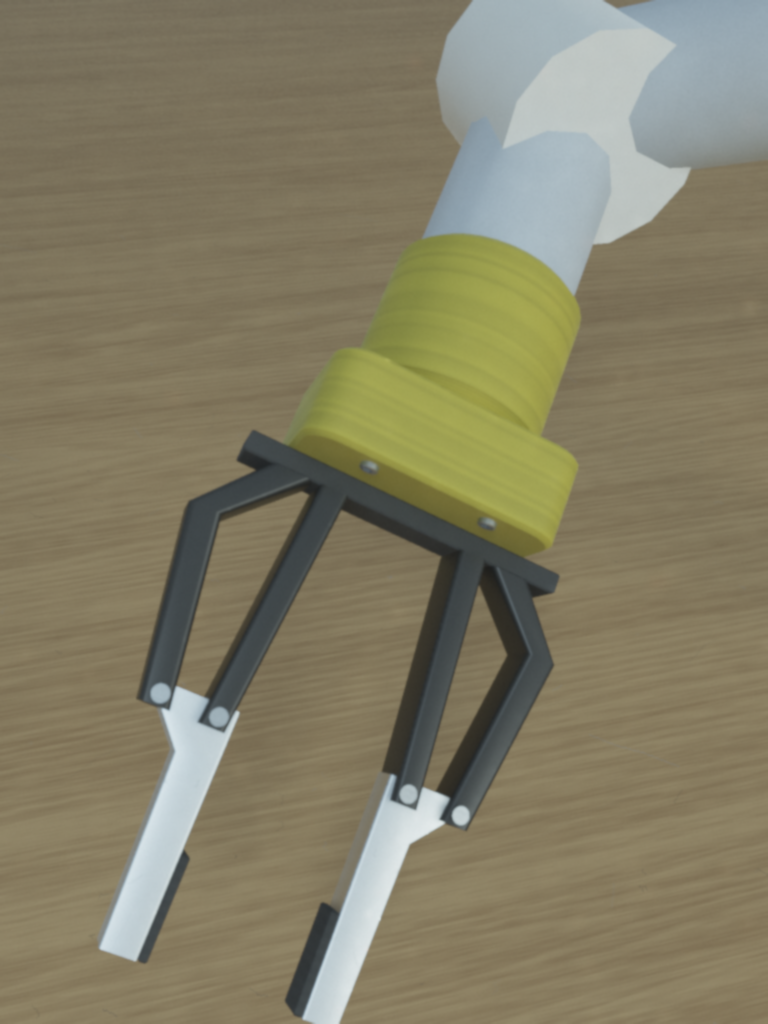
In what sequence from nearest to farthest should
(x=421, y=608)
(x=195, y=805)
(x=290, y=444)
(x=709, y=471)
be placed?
1. (x=195, y=805)
2. (x=290, y=444)
3. (x=421, y=608)
4. (x=709, y=471)

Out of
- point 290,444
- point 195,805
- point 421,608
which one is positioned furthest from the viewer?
point 421,608

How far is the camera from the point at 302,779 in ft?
1.25

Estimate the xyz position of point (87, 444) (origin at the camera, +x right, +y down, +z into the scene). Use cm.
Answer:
(-16.8, -3.8, 54.9)

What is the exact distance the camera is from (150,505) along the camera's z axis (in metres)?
0.51

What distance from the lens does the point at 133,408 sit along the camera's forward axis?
577 mm

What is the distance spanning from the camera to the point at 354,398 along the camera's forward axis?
9.33 inches

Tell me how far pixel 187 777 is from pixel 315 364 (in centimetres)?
41.7

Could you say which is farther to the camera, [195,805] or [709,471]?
[709,471]

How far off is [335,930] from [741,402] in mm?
454

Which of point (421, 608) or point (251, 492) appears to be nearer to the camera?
point (251, 492)

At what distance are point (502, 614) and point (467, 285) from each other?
0.09m

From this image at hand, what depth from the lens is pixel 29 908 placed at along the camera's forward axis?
340mm

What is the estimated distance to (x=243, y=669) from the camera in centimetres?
23.6

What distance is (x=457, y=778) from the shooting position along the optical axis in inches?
9.89

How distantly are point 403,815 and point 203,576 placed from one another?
78mm

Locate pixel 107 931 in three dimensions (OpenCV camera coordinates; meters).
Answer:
(-0.063, 0.095, 0.219)

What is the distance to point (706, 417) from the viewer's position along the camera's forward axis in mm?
575

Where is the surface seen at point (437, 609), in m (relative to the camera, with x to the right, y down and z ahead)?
(0.014, 0.026, 0.260)

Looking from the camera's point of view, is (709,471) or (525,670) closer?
(525,670)

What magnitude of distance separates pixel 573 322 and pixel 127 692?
0.830 feet

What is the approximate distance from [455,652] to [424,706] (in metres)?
0.02

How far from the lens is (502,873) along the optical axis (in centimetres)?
35.2
